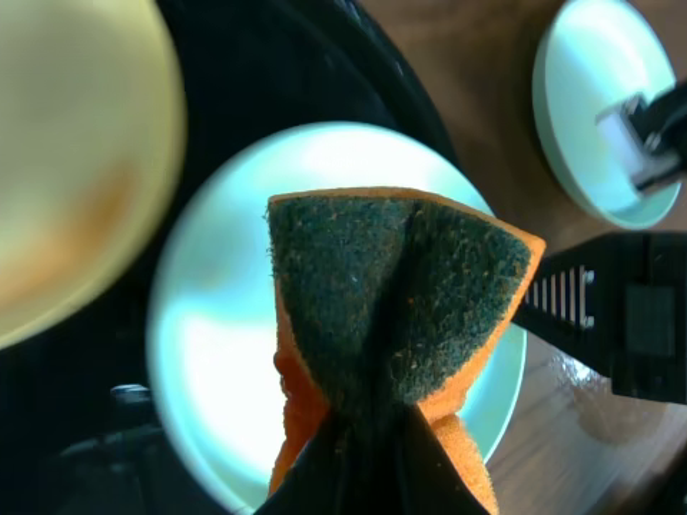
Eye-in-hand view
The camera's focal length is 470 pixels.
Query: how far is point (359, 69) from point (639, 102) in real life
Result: About 137 mm.
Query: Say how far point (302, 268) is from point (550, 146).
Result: Estimated: 283 mm.
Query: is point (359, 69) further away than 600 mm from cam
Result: no
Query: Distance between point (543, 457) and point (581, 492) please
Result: 52 mm or so.
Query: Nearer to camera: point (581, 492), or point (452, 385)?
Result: point (452, 385)
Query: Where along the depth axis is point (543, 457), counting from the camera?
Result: It's roughly 302 mm from the lens.
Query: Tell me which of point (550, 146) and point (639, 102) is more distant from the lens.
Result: It's point (550, 146).
